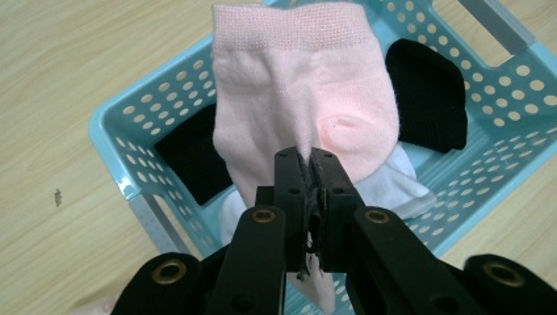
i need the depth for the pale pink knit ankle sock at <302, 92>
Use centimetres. The camera is 12.0 cm from the pale pink knit ankle sock at <302, 92>.
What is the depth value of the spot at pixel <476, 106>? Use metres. Depth: 0.269 m.
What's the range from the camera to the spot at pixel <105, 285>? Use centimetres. 24.5 cm from the camera.
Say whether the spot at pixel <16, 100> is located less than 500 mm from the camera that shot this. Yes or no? yes
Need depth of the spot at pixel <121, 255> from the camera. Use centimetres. 25.0 cm from the camera.
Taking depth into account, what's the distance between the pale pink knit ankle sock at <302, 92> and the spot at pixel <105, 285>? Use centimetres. Looks like 24.6 cm.
